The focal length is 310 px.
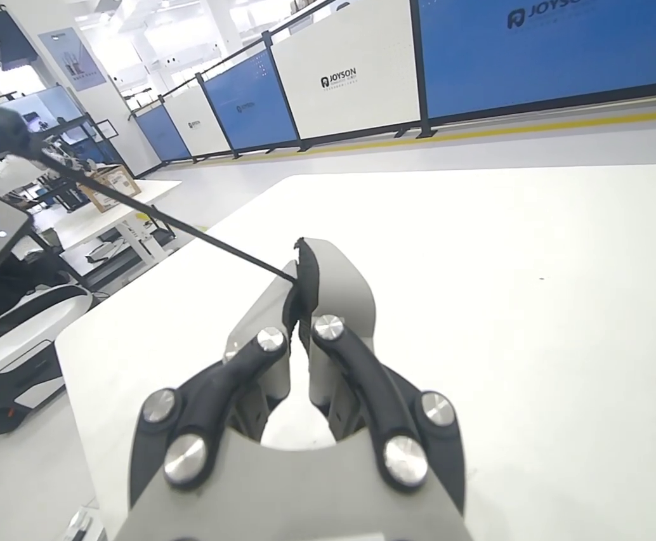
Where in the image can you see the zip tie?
(179, 226)

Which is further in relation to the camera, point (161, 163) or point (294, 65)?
point (161, 163)

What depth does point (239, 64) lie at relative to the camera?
9.245ft

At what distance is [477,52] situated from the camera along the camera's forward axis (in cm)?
184.8

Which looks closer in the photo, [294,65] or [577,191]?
[577,191]

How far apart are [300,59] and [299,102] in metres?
0.356

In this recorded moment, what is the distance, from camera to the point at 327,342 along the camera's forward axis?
0.087 metres

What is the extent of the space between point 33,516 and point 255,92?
3453mm

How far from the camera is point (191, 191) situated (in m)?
3.190

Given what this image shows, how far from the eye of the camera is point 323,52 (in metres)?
2.336

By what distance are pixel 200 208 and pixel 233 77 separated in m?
1.515

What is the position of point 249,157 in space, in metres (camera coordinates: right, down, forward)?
(-0.961, -1.391, 3.410)

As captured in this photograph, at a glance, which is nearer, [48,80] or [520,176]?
[520,176]

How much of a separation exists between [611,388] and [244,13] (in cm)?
616.2

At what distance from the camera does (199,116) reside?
358.3 centimetres

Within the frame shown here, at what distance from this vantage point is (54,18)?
10.753ft

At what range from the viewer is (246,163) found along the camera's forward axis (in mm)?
3298

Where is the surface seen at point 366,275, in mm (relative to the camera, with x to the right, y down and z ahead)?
(45, 5, 340)

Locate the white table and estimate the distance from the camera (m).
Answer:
(529,299), 0.259 m
